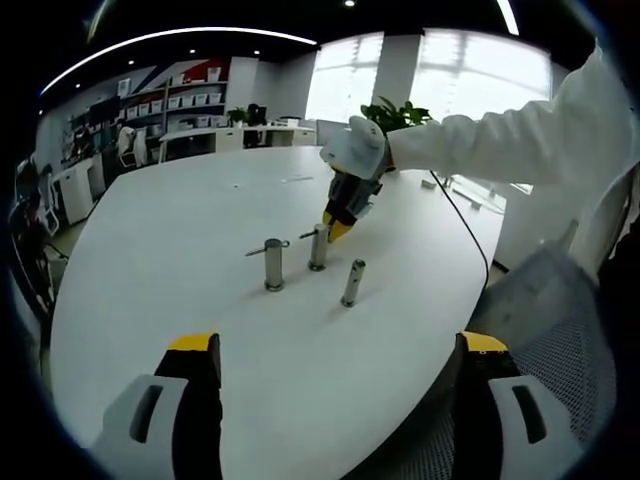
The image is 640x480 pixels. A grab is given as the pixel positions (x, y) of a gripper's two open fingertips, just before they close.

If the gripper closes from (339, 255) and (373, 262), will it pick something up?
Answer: No

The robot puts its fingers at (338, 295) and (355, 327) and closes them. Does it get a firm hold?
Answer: No

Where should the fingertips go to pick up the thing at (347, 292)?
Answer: [[331, 278], [375, 287]]

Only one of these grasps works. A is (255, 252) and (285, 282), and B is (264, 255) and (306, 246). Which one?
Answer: A

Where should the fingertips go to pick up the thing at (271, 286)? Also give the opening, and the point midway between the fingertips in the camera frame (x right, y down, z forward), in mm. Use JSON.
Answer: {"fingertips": [[243, 271], [290, 261]], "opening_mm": 58, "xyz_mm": [-78, 25, 237]}

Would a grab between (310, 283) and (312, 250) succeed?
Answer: No

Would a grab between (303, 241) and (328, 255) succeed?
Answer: Yes

